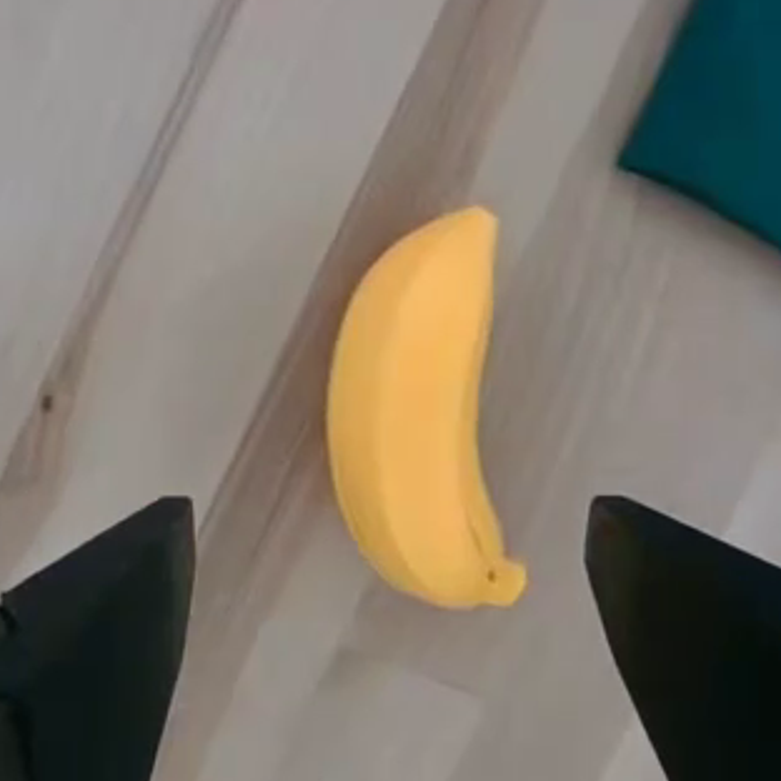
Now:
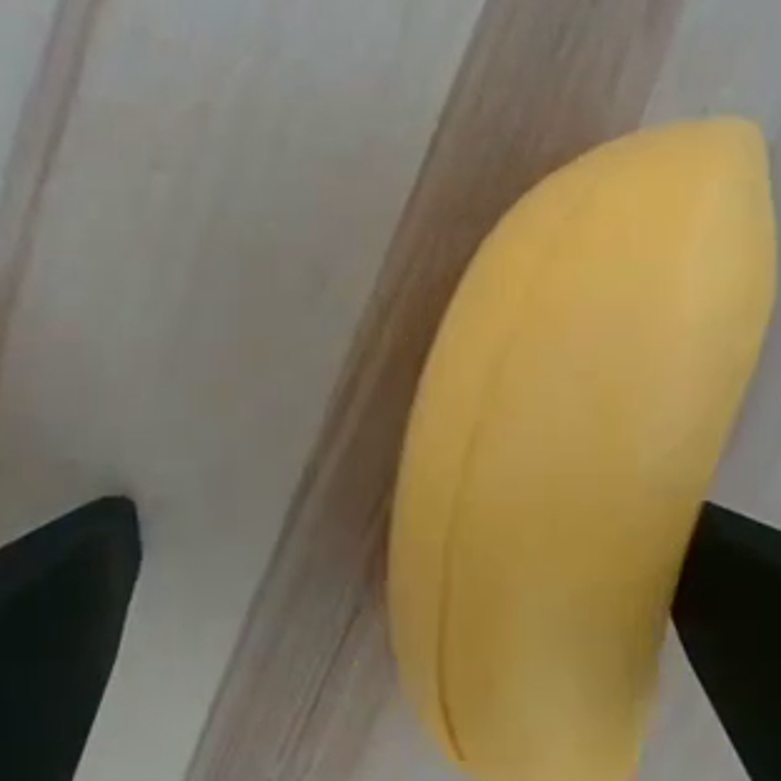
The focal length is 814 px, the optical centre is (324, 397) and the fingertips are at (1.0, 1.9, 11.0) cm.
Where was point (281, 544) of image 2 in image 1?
[240, 448]
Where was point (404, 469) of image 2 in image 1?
[330, 397]
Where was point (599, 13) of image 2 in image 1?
[433, 166]
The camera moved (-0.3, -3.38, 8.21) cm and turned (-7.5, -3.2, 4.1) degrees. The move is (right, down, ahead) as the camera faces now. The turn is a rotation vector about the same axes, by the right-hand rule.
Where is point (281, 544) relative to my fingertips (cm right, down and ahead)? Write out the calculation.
Match in image 1: (240, 448)
Lens distortion: small
Without the rotation = (240, 448) rotated by (7.5, 3.2, -4.1) degrees = (286, 346)
Disparity in y = 346 − 544 = -198 px
Pixels from centre = 346 − 397 = -51 px
Depth = (focal length × move down − pixels from centre × move ahead) / disparity = (814 × (-3.38) − (-51) × 8.21) / (-198) = (-2751.32 − (-418.71)) / (-198) = -2332.61 / (-198) = 11.8 cm
Right of the camera = (x − centre x) × depth / focal length = (281 − 324) × 11.8 / 814 = -0.6 cm
Down from the camera = (y − centre y) × depth / focal length = (544 − 397) × 11.8 / 814 = 2.1 cm
Offset = (right, down, depth) − fingertips = (-0.6, 2.1, 11.8) − (1.0, 1.9, 11.0) = (-1.6, 0.2, 0.8) cm
If I closed now, would that point be between the fingertips? maybe
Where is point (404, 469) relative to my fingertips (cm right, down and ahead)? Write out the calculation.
Match in image 1: (330, 397)
Lens distortion: small
Without the rotation = (330, 397) rotated by (7.5, 3.2, -4.1) degrees = (372, 288)
Disparity in y = 288 − 469 = -181 px
Pixels from centre = 288 − 397 = -109 px
Depth = (focal length × move down − pixels from centre × move ahead) / disparity = (814 × (-3.38) − (-109) × 8.21) / (-181) = (-2751.32 − (-894.89)) / (-181) = -1856.43 / (-181) = 10.3 cm
Right of the camera = (x − centre x) × depth / focal length = (404 − 324) × 10.3 / 814 = 1.0 cm
Down from the camera = (y − centre y) × depth / focal length = (469 − 397) × 10.3 / 814 = 0.9 cm
Offset = (right, down, depth) − fingertips = (1.0, 0.9, 10.3) − (1.0, 1.9, 11.0) = (0.0, -1.0, -0.7) cm
If I closed now, would that point be between the fingertips? maybe
